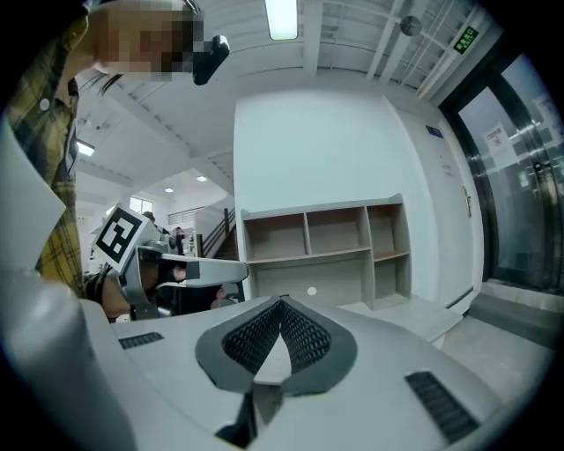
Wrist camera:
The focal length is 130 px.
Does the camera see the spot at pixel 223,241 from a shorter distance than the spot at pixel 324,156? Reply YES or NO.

NO

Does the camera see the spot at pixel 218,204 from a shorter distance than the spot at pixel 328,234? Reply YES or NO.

NO

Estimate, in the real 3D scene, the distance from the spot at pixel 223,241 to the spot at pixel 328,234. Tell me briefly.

~4.563 meters

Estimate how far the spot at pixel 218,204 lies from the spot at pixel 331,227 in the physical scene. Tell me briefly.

Estimated: 4.996 meters.

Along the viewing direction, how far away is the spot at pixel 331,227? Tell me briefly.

Somewhere near 0.728 meters.

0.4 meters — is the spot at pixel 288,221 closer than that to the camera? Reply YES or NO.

NO

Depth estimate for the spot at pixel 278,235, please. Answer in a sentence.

I'd estimate 0.752 meters.

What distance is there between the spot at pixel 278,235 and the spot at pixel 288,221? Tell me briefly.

0.100 meters

